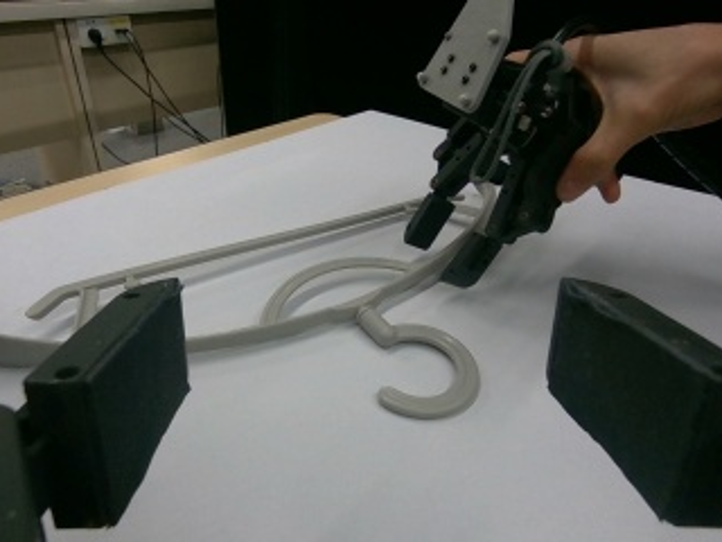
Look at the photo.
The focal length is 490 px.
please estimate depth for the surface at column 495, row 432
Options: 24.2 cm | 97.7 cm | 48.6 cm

24.2 cm

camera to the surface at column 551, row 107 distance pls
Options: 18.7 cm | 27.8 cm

27.8 cm

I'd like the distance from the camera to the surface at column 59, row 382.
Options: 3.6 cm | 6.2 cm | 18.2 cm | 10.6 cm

6.2 cm

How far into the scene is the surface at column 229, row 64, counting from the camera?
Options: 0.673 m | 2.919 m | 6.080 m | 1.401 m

1.401 m

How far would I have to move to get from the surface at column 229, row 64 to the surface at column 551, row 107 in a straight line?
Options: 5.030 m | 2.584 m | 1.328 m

1.328 m

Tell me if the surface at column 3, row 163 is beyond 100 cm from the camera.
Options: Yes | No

Yes

